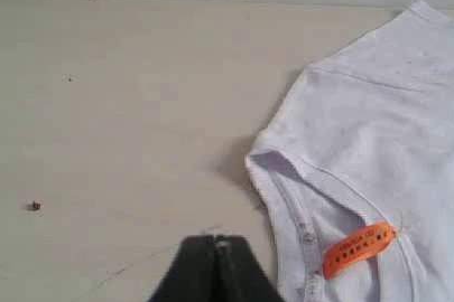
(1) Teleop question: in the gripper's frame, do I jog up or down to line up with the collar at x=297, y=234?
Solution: Down
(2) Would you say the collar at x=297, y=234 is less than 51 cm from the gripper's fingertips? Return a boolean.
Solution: True
